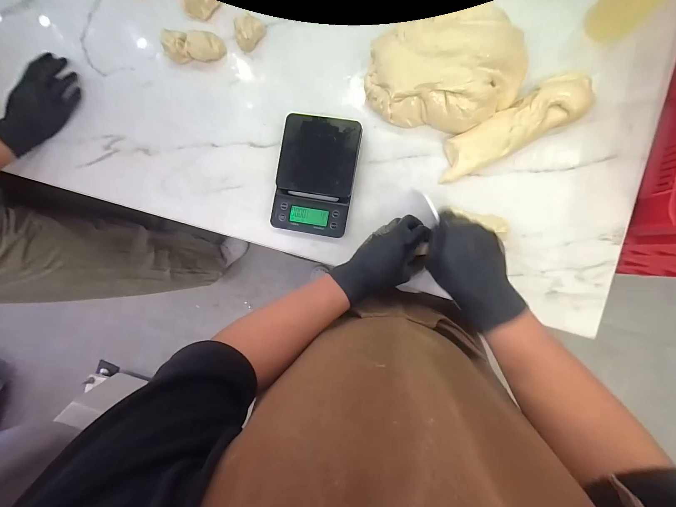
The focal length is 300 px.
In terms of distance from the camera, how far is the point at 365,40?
527mm

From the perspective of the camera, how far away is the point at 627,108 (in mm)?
482

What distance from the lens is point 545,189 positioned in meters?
0.497

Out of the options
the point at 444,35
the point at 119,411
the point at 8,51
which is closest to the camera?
the point at 119,411

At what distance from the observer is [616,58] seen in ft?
1.557

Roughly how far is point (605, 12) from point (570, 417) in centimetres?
56.5

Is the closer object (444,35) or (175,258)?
(444,35)

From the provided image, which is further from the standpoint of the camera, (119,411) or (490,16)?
(490,16)

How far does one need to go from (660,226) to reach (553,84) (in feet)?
1.019

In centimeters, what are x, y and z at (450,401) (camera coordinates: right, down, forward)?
(8.9, 11.7, 24.2)

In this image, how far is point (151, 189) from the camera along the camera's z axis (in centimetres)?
55.9

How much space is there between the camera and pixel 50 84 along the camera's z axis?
0.534m

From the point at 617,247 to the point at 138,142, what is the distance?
842 millimetres

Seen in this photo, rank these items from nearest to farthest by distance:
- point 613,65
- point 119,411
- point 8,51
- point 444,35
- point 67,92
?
1. point 119,411
2. point 444,35
3. point 613,65
4. point 67,92
5. point 8,51

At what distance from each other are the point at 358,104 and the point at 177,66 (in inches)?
13.33

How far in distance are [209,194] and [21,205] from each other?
49.5 cm

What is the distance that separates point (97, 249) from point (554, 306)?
1.073 meters

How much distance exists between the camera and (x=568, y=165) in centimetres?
49.2

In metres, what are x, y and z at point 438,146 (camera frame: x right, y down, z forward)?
(0.167, -0.178, 0.507)

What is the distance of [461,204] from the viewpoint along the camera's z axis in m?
0.506

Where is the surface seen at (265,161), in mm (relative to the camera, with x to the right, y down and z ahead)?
(-128, -162, 535)

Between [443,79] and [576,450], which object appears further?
[443,79]

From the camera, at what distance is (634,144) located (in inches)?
18.94
